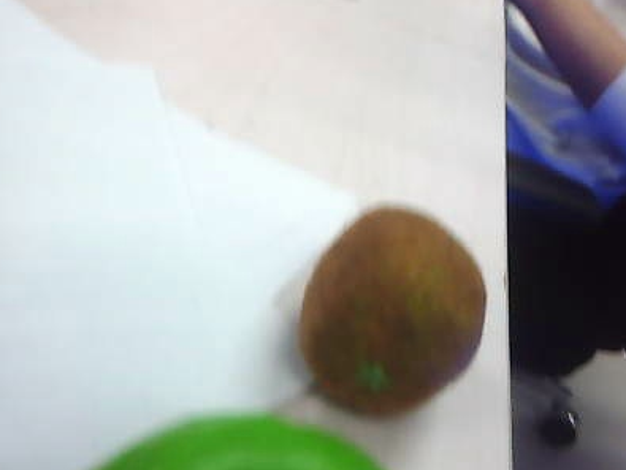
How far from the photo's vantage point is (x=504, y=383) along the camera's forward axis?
257 mm

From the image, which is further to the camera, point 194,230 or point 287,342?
point 194,230

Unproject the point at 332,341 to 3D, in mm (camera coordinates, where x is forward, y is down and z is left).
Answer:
(210, 31, -6)

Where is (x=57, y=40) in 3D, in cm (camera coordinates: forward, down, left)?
(36.8, -10.0, 13.1)

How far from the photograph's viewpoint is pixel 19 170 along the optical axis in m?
0.278

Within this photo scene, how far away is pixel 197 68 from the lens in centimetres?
38.6

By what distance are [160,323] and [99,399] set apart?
1.38 inches

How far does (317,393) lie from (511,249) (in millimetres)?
555

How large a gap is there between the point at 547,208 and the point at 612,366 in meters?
0.977

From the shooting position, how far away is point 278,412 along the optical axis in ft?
0.724

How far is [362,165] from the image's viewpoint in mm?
352

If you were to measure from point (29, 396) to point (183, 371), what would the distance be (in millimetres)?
44

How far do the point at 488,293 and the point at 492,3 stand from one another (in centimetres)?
43.0

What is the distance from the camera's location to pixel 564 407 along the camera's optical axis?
4.316ft

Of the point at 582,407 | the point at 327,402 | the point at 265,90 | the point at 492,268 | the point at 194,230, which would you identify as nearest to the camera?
the point at 327,402

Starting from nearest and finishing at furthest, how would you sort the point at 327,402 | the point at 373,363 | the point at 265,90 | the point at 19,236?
1. the point at 373,363
2. the point at 327,402
3. the point at 19,236
4. the point at 265,90

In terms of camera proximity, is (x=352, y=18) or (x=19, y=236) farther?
(x=352, y=18)

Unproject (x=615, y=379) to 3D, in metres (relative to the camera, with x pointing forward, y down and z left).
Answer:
(1.479, 0.293, -0.617)

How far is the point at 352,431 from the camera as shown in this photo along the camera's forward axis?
0.731 ft

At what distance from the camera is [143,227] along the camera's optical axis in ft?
0.892

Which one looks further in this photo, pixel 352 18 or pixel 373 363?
pixel 352 18

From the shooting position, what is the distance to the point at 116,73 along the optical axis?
0.359 metres

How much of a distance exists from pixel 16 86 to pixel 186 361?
0.173m
